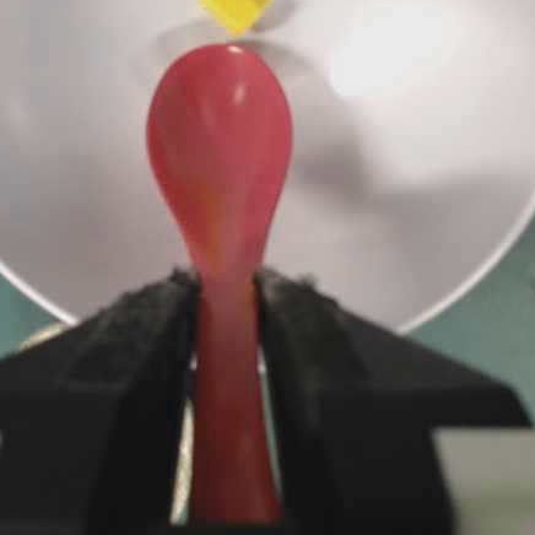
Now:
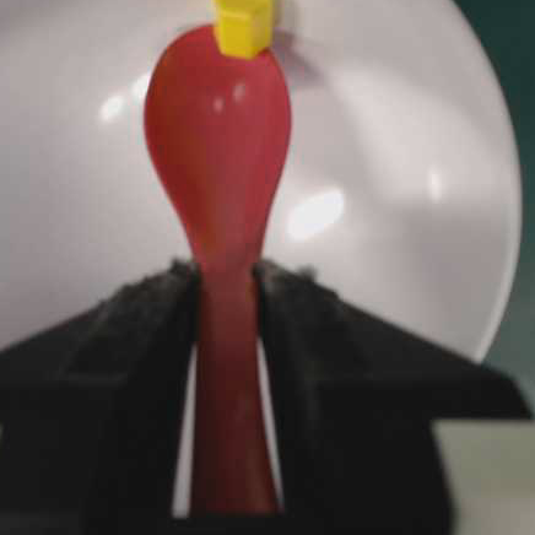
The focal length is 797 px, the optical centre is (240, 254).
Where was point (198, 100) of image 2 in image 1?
moved
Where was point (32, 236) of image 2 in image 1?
[48, 85]
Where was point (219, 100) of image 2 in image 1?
moved
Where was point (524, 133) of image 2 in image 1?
out of view
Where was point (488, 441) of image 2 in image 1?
on the gripper
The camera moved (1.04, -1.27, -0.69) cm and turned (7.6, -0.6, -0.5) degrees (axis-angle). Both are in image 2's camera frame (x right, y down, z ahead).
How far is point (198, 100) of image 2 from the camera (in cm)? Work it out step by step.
In image 1: it moved, so can't triangulate
Estimated depth ~ 18.7 cm
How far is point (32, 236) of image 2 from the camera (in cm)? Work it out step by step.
In image 1: (48, 85)
Lens distortion: small
Without the rotation = (48, 85) rotated by (-7.6, 0.6, 0.5) degrees = (61, 192)
Shift in y = 192 - 236 = -44 px
Pixels from centre = 192 - 254 = -62 px
Depth = (focal length * move down - pixels from centre * move ahead) / shift = (797 * (-1.27) - (-62) * (-0.69)) / (-44) = (-1012.19 - 42.78) / (-44) = -1054.97 / (-44) = 24.0 cm
